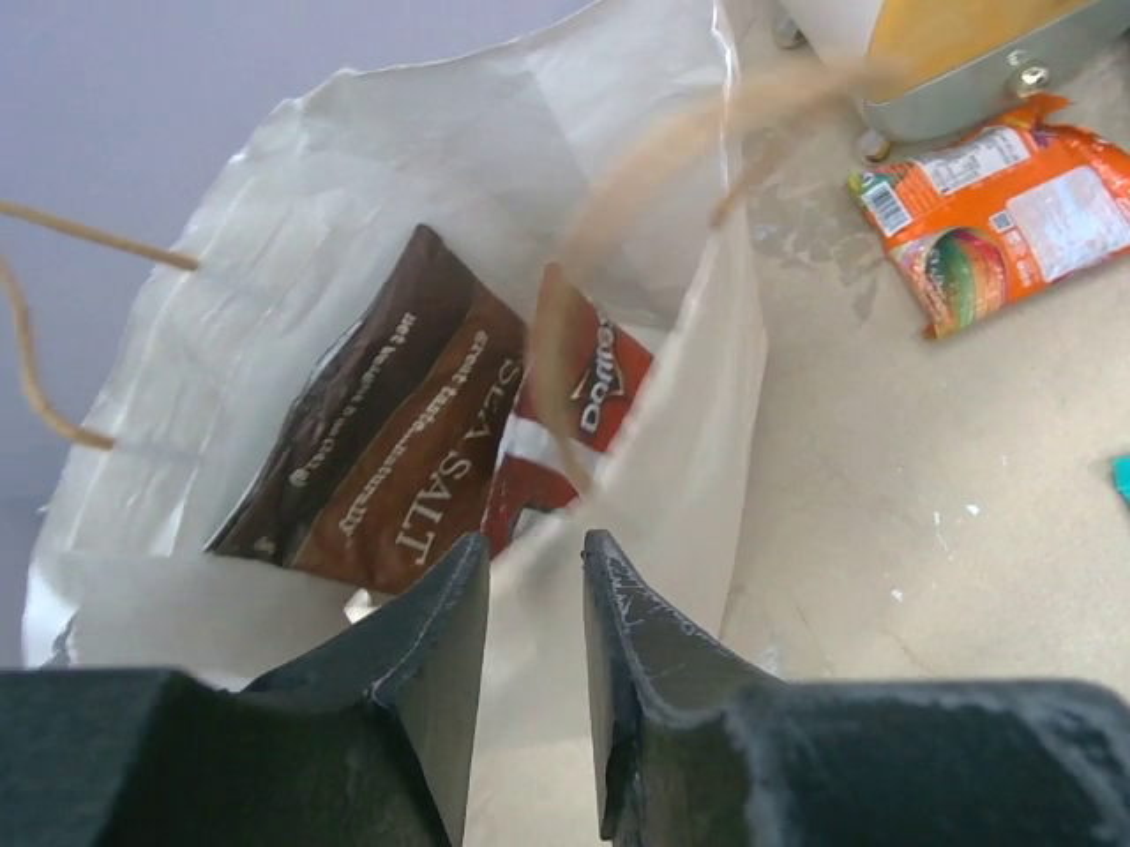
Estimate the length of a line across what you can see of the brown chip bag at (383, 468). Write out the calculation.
True size: about 16.1 cm
Edges: (320, 575), (488, 291)
Apparent size = sqrt((488 - 320)^2 + (575 - 291)^2) = 330 px
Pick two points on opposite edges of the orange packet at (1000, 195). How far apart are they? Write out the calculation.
True size: about 11.4 cm
Edges: (971, 132), (1043, 288)
Apparent size = sqrt((1043 - 971)^2 + (288 - 132)^2) = 172 px
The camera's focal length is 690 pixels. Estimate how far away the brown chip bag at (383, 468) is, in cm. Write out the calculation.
Depth = focal length * true size / apparent size = 690 * 16.1 / 330 = 33.7 cm
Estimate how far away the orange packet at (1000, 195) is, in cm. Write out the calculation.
Depth = focal length * true size / apparent size = 690 * 11.4 / 172 = 45.7 cm
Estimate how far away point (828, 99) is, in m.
0.510
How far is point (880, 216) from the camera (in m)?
0.461
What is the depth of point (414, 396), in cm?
33.3
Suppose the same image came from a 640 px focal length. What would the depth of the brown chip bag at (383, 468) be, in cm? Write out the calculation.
Depth = focal length * true size / apparent size = 640 * 16.1 / 330 = 31.2 cm
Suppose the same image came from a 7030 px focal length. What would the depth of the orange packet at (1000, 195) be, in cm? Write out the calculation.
Depth = focal length * true size / apparent size = 7030 * 11.4 / 172 = 465.9 cm
